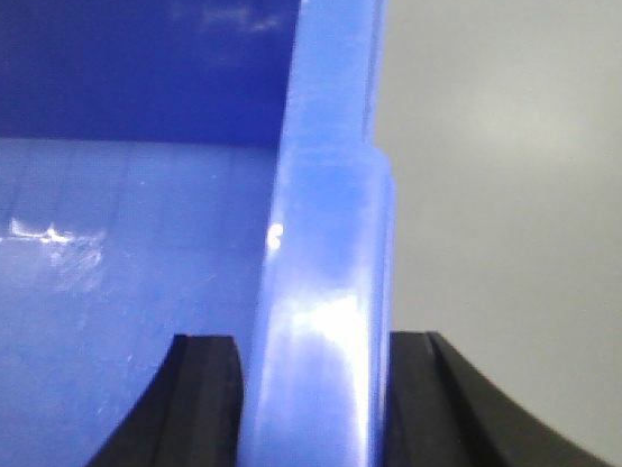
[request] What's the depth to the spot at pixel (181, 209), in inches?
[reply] 11.7 inches, roughly.
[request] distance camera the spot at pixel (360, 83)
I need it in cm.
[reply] 11.0 centimeters or so.
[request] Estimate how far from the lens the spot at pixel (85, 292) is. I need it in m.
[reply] It's roughly 0.278 meters from the lens.
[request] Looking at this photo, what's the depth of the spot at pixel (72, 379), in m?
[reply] I'd estimate 0.268 meters.
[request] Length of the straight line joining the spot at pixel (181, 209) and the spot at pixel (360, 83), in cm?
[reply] Close to 20.3 centimeters.
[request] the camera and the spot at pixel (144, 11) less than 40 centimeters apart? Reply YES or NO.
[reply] YES
